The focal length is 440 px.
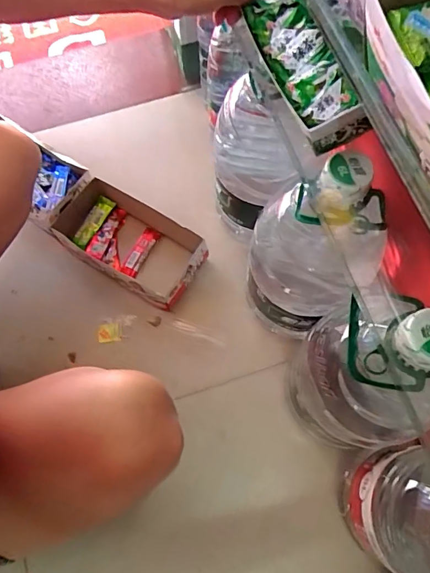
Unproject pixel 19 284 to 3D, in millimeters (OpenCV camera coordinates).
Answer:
(-347, -3, 786)

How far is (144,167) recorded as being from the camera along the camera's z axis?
2.811ft

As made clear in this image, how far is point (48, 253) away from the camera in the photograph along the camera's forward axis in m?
0.796

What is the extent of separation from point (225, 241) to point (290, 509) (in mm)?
448

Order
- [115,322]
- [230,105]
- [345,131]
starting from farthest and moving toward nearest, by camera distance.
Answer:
[115,322] → [230,105] → [345,131]

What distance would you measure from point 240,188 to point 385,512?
45.0 cm

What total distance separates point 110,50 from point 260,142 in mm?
633

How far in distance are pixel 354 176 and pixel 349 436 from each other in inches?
12.13

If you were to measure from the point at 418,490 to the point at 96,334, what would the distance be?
0.517 metres

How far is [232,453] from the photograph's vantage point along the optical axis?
26.51 inches

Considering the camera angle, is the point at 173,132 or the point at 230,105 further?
the point at 173,132

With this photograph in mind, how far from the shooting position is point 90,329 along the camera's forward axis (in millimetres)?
752

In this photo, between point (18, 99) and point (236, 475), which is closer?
point (236, 475)

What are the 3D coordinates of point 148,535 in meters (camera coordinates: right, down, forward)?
(-0.103, 0.383, 0.678)

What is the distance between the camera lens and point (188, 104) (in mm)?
924

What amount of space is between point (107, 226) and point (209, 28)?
1.245 ft

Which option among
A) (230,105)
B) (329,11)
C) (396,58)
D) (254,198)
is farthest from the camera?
(254,198)

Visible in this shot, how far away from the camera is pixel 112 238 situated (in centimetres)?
80.9

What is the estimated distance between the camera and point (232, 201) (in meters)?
0.690

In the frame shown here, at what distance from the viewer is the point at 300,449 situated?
0.672 m

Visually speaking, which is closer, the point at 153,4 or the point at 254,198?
the point at 153,4

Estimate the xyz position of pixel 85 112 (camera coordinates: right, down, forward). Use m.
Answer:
(-0.271, -0.365, 0.928)

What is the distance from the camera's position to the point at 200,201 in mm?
821
